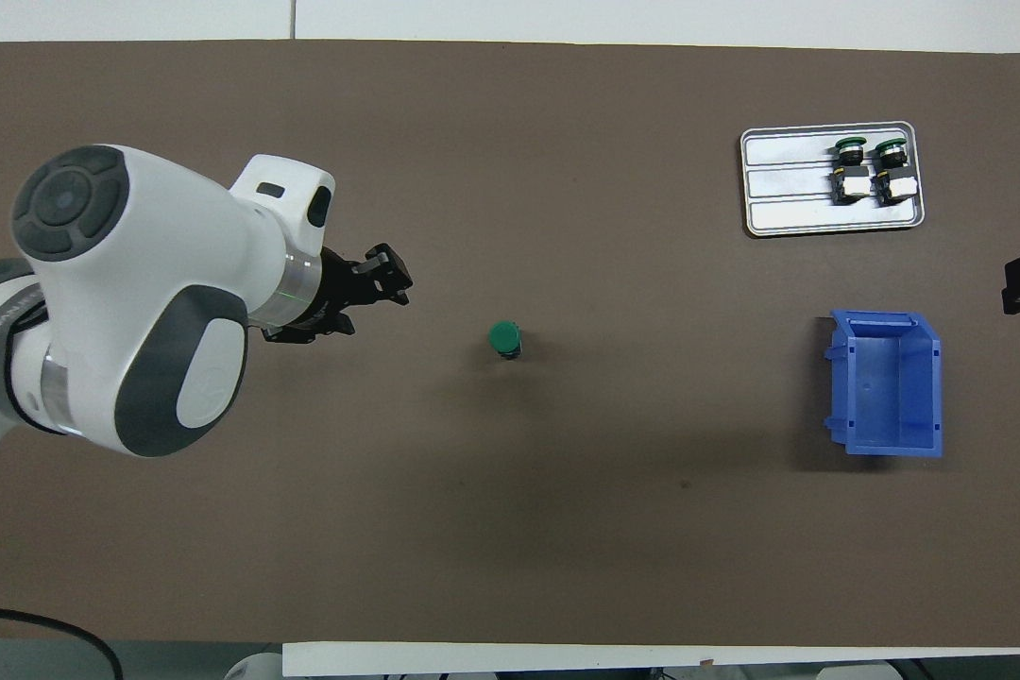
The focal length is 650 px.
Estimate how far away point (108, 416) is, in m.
0.359
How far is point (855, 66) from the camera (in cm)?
88.6
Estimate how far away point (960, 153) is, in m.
0.879
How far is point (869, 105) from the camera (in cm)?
88.3
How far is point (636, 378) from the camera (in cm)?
84.8
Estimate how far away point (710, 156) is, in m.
0.879
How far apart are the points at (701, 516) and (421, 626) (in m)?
0.382
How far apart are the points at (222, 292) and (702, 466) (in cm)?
62.2
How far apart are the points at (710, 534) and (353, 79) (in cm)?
77.2
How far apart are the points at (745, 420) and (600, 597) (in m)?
0.293
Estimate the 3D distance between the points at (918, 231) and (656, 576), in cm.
57.3
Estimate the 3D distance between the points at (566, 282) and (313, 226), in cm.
42.7
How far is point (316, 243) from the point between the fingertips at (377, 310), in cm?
19.9
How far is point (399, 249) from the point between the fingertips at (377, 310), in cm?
20.8
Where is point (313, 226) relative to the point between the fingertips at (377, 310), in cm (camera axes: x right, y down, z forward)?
1.5, -5.2, -20.6
